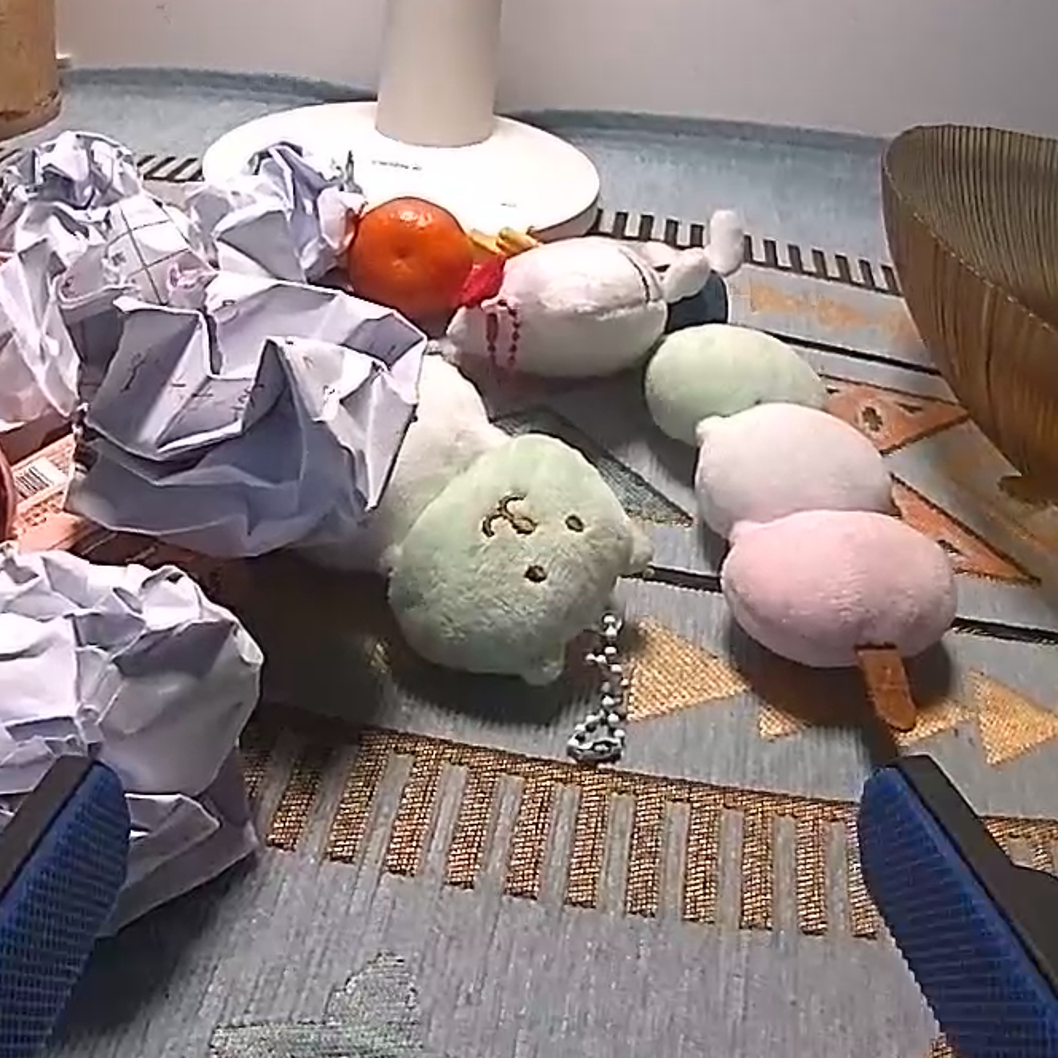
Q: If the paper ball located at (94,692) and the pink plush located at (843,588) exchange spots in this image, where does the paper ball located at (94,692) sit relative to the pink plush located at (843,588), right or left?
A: Right.
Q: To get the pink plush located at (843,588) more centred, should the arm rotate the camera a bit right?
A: Yes.
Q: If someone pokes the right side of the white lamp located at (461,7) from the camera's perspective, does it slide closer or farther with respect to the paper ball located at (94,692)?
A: Closer.
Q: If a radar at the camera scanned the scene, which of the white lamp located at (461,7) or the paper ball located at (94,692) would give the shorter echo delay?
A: The paper ball.
